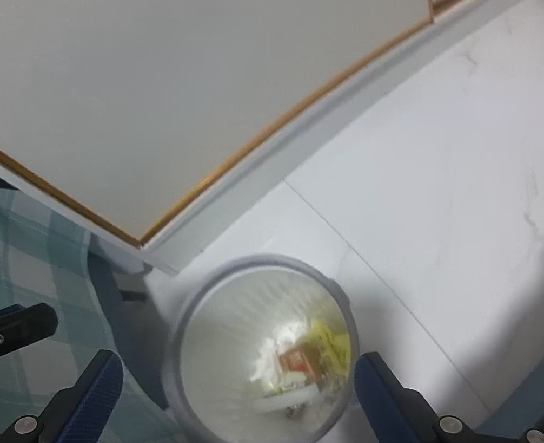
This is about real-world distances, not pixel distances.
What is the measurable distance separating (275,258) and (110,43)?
31.5 centimetres

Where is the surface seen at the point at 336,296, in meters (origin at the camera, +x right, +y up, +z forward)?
(0.058, -0.066, 0.290)

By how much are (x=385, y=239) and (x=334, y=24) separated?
369mm

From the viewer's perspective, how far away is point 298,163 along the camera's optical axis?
25.96 inches

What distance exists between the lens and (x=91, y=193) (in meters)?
0.435

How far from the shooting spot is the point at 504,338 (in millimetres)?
391

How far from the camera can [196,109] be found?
0.457 meters

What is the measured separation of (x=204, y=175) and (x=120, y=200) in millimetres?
144

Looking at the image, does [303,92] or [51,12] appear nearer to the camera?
[51,12]

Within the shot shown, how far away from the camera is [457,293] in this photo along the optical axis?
453 mm

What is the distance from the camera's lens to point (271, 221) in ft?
2.077

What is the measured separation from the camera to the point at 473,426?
34.8 centimetres

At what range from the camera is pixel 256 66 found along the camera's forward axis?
46.5cm

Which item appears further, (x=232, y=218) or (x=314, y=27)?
(x=232, y=218)

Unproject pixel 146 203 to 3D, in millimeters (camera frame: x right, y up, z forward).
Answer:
(-201, 31, 513)

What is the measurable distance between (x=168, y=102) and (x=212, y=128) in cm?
9.0

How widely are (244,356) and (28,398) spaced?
30.1 cm

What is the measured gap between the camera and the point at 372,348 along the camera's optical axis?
18.35 inches

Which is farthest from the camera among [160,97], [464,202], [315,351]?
[464,202]

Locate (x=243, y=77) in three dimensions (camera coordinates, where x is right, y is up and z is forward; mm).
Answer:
(-39, 216, 467)

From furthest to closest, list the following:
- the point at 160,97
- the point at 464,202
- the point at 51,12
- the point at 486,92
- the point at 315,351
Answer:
the point at 486,92 > the point at 464,202 > the point at 315,351 > the point at 160,97 > the point at 51,12

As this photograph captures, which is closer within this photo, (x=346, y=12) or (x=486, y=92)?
(x=346, y=12)

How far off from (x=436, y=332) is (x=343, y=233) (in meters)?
0.228
